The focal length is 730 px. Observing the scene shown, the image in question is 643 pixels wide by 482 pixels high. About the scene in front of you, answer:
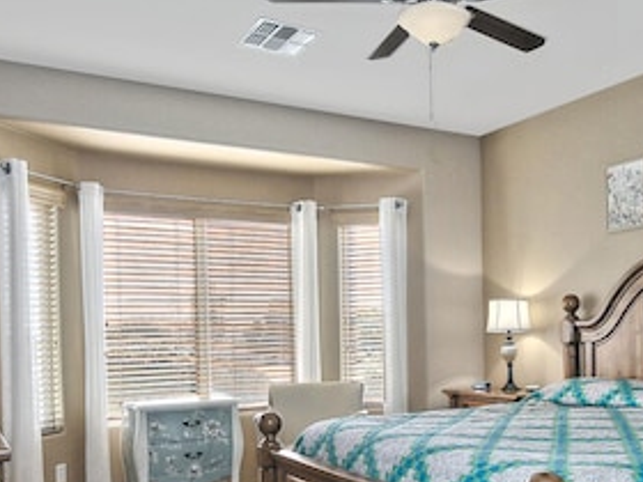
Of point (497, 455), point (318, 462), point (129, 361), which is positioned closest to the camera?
point (497, 455)

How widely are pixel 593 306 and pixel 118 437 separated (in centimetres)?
347

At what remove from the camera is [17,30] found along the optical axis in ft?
13.3

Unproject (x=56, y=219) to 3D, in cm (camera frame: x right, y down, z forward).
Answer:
(-174, -11, 520)

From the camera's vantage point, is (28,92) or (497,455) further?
(28,92)

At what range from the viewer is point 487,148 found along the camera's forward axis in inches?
236

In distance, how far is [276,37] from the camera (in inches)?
159

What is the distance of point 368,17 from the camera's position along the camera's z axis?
3726 millimetres

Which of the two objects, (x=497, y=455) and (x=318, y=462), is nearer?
(x=497, y=455)

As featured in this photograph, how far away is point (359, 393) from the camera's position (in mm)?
5125

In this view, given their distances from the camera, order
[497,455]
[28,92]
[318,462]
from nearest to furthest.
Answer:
1. [497,455]
2. [318,462]
3. [28,92]

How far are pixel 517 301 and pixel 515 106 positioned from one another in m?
1.40

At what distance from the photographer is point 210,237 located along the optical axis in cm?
572

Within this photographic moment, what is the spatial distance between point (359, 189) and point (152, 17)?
2546 mm

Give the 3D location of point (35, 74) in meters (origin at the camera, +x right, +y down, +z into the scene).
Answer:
(-1.59, -0.91, 4.55)

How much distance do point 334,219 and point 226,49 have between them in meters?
2.09

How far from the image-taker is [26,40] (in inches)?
165

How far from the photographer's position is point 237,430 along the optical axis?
498 centimetres

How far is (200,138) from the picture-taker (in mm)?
4953

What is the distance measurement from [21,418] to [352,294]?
102 inches

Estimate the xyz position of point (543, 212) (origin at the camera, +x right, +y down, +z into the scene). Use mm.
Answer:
(1674, -207, 5347)

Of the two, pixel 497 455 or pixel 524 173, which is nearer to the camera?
pixel 497 455

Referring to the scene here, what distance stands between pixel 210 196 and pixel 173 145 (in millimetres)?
718
